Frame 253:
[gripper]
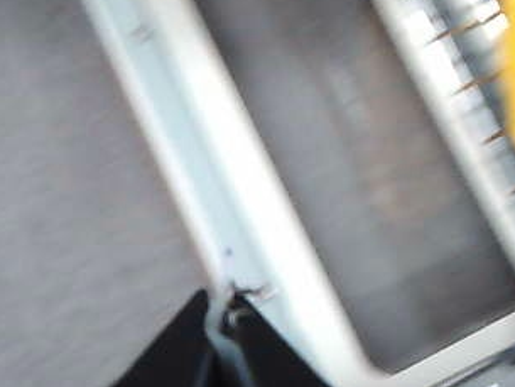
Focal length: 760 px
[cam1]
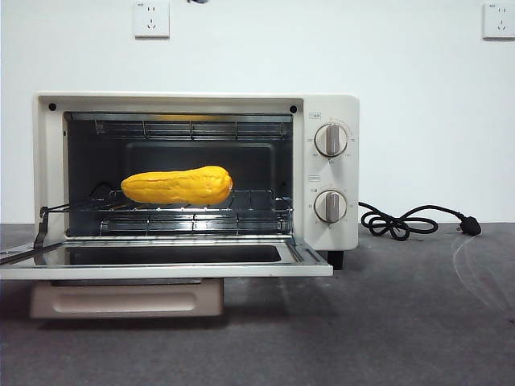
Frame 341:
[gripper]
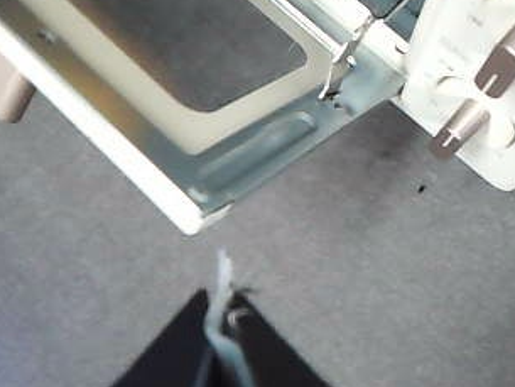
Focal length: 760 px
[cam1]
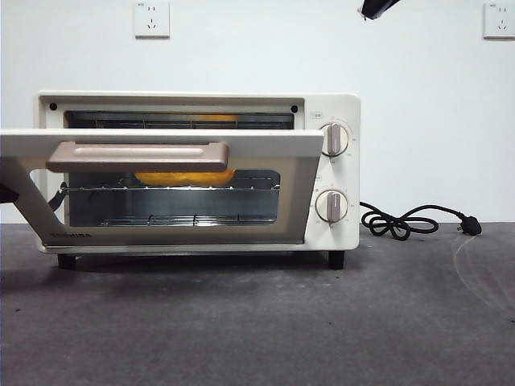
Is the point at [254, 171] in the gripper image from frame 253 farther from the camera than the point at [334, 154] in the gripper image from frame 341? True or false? False
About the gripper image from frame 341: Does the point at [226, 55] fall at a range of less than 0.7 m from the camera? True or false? True
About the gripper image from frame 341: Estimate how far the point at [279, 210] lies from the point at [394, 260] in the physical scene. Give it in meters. 0.059 m
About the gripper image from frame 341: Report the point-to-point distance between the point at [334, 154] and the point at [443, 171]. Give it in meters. 0.052 m
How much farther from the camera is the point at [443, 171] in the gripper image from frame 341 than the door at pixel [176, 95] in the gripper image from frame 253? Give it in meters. 0.061 m
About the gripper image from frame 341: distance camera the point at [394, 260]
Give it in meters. 0.365 m
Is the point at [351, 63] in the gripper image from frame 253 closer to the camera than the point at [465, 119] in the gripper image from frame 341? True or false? False
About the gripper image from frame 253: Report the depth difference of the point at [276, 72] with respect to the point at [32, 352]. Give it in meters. 0.054 m
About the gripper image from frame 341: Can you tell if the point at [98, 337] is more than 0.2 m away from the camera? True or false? True
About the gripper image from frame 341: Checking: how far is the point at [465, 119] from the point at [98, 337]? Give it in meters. 0.194 m
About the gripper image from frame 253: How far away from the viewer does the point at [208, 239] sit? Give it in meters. 0.303 m
